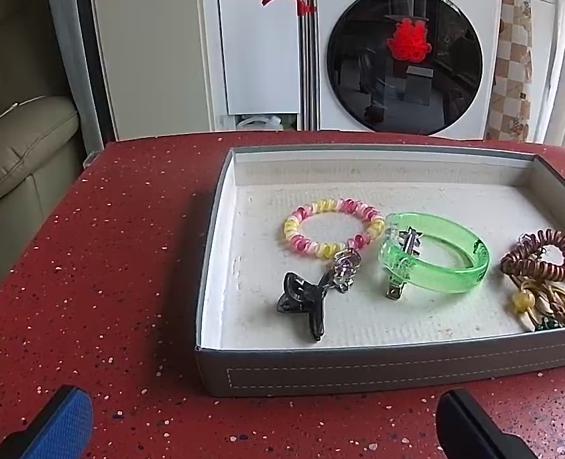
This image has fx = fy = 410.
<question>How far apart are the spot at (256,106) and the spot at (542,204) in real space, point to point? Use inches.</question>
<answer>Looks like 42.8 inches.</answer>
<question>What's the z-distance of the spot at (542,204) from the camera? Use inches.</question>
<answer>12.8 inches or so.</answer>
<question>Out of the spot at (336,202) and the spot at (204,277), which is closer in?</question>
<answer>The spot at (204,277) is the nearer one.</answer>
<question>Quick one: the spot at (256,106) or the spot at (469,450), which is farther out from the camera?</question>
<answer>The farther one is the spot at (256,106).</answer>
